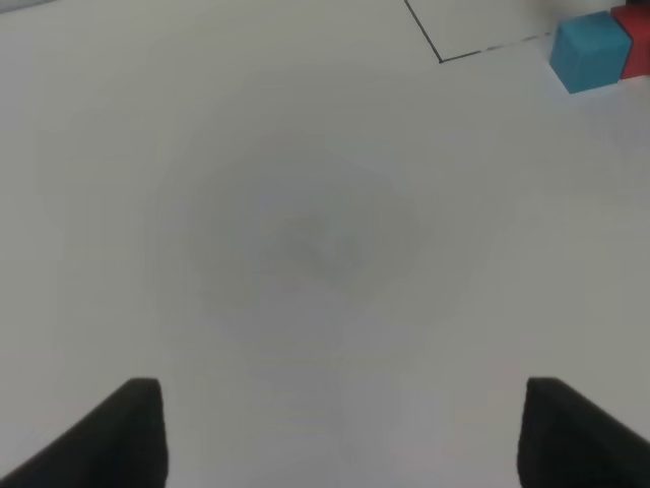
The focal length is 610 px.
Tell me the distance between pixel (431, 33) and pixel (338, 177). In centimeters, please. A rough figure will do.
=> About 17 centimetres
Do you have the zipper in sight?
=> Nope
Point to a teal block, then give the depth in centimeters.
=> (589, 52), 42 centimetres
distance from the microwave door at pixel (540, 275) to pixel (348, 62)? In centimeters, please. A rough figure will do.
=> Microwave door not found
